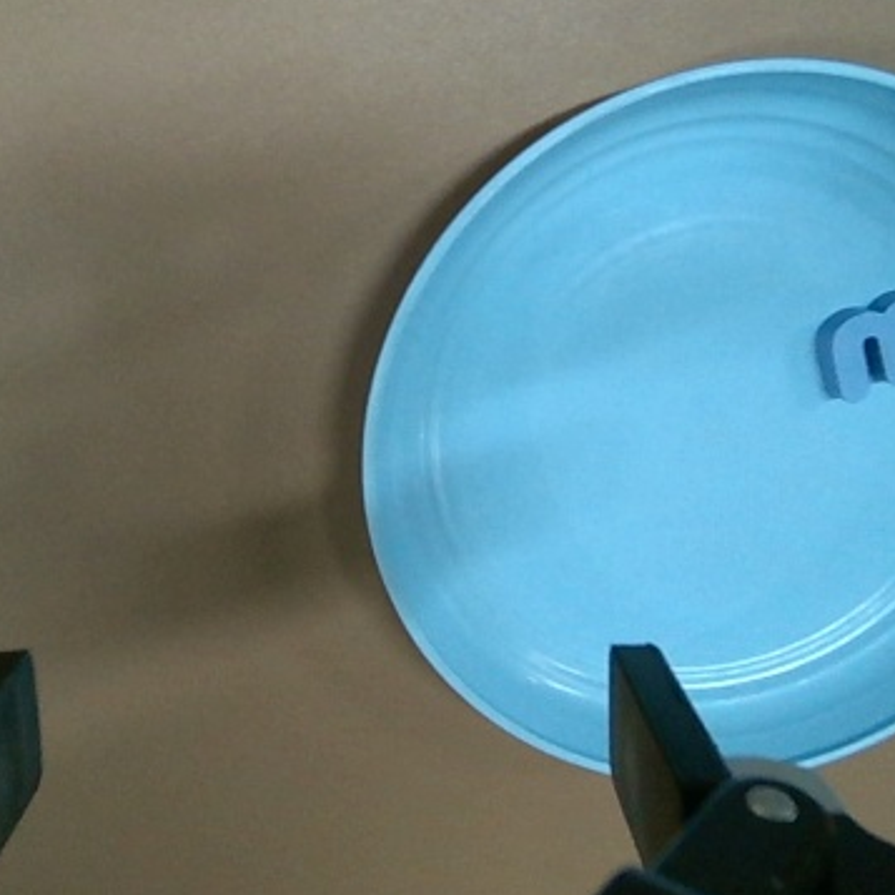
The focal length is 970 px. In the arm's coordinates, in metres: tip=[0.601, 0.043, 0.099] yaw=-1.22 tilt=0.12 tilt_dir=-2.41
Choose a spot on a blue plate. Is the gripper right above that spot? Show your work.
Blue plate: at (733, 404)
Where the gripper would land: (327, 442)
Gap right in the image: about 0.111 m
Gap up in the image: about 0.008 m
Image right, in the arm's axes = (cos(yaw), sin(yaw)) = (cos(-1.22), sin(-1.22)) = (0.344, -0.939)
Image up, in the arm's axes = (-sin(yaw), cos(yaw)) = (0.939, 0.344)
Move = gap right * image right + gap up * image up = 0.111 * (0.344, -0.939) + 0.008 * (0.939, 0.344) = (0.046, -0.101) m
Goal = tip + move = (0.601, 0.043) + (0.046, -0.101) = (0.647, -0.058) m
Length of the move = sqrt(0.046^2 + (-0.101)^2) = 0.111 m
Lined up (within 0.02 m)? 0.111 >= 0.02, so no
